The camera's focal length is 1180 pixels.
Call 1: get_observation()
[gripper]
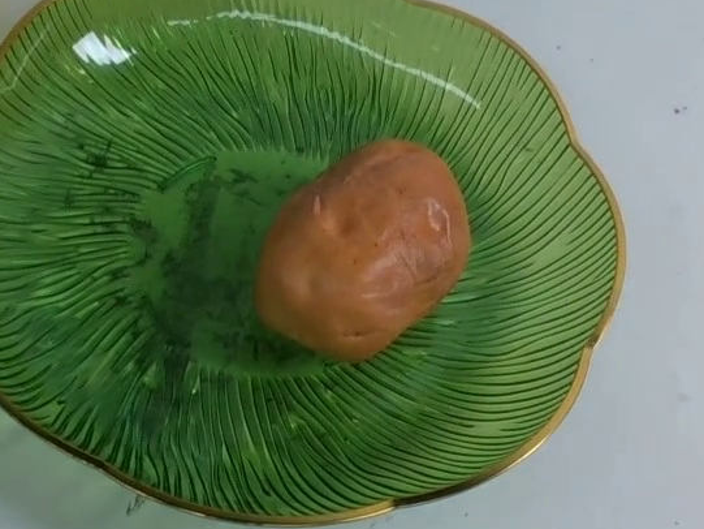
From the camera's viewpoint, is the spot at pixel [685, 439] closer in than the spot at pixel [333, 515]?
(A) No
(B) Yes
(A) No
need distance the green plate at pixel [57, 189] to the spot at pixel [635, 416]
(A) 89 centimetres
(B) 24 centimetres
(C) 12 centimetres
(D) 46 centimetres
(B) 24 centimetres
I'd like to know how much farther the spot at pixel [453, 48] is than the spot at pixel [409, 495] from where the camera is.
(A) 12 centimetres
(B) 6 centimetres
(A) 12 centimetres
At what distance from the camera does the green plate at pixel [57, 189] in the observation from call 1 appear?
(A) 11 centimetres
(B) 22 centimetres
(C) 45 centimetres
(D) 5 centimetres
(C) 45 centimetres
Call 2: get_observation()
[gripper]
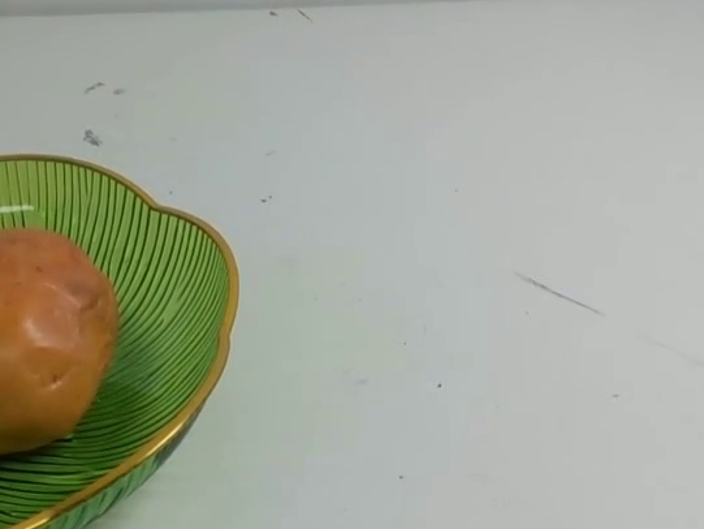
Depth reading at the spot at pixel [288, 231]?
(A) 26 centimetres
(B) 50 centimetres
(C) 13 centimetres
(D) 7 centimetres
(B) 50 centimetres
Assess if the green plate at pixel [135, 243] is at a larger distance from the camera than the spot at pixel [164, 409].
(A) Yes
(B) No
(A) Yes
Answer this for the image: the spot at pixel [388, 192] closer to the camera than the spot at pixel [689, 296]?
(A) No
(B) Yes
(A) No
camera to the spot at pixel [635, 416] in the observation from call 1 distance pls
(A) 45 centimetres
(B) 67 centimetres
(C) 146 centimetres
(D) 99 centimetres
(A) 45 centimetres
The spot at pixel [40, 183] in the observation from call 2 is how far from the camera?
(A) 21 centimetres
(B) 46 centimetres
(B) 46 centimetres
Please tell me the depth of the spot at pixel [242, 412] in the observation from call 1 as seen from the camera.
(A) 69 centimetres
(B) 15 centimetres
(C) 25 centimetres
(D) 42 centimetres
(D) 42 centimetres
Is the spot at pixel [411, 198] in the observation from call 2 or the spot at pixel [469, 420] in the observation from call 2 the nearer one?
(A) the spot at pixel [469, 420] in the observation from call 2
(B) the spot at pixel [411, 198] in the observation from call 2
(A) the spot at pixel [469, 420] in the observation from call 2
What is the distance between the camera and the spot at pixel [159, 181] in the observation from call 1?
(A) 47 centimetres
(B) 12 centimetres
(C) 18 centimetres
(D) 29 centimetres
(A) 47 centimetres
